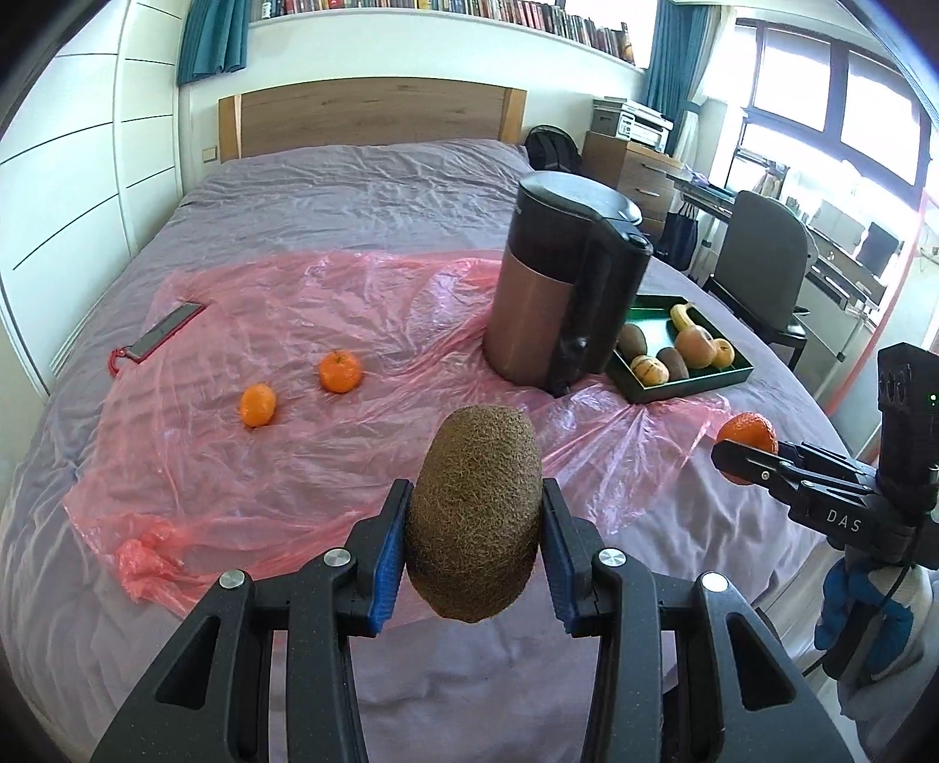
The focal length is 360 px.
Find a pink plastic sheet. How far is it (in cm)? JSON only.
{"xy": [181, 496], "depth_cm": 25.5}
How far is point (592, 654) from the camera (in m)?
0.21
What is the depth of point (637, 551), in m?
0.27
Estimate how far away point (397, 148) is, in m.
1.22
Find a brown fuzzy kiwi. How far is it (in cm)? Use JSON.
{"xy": [474, 512], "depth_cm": 9.3}
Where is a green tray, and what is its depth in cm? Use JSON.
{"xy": [650, 311], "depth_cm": 60.4}
